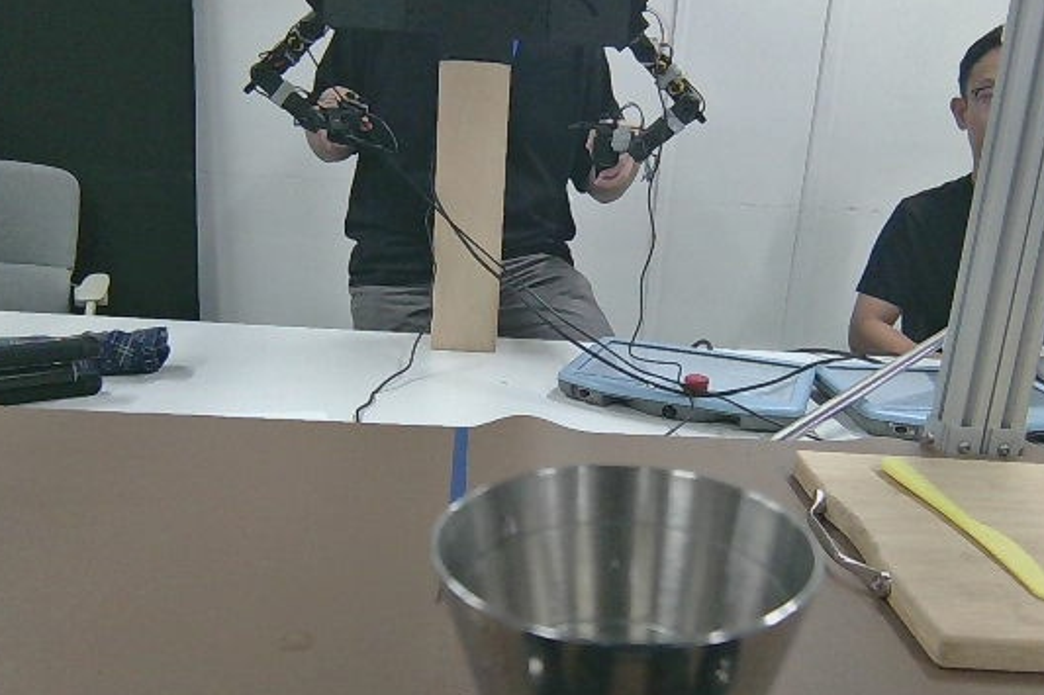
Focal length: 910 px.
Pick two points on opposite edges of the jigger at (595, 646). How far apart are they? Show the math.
True size ~ 3.7 cm
Opposite edges: (465, 646), (786, 646)
Apparent size = 786 - 465 = 321 px
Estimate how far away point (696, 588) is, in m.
0.127
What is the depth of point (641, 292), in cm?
263.9
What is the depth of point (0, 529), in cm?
49.7
